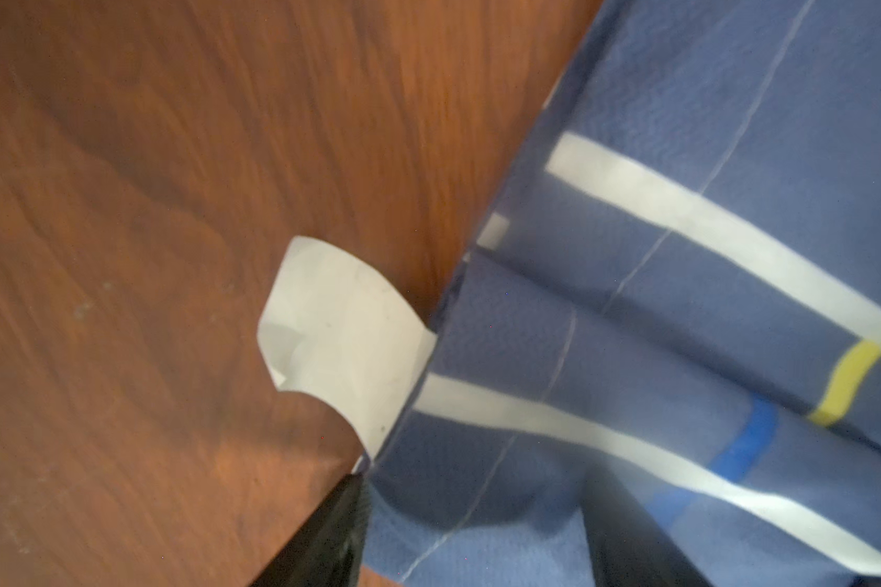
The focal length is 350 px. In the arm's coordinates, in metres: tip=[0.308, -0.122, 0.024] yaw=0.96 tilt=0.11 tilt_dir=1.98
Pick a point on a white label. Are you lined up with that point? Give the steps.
White label: at (341, 340)
Going straight down, the gripper lands at: (481, 473)
Gap right in the picture ≈ -0.035 m
Gap up in the picture ≈ 0.036 m
Picture right, in the arm's axes = (cos(yaw), sin(yaw)) = (cos(0.96), sin(0.96)) = (0.574, 0.819)
Picture up, in the arm's axes = (-sin(yaw), cos(yaw)) = (-0.819, 0.574)
Move = gap right * picture right + gap up * picture up = -0.035 * (0.574, 0.819) + 0.036 * (-0.819, 0.574) = (-0.050, -0.008) m
Goal = tip + move = (0.308, -0.122) + (-0.050, -0.008) = (0.258, -0.130) m
Length of the move = sqrt((-0.050)^2 + (-0.008)^2) = 0.051 m
Lined up (within 0.02 m)? 0.051 >= 0.02, so no
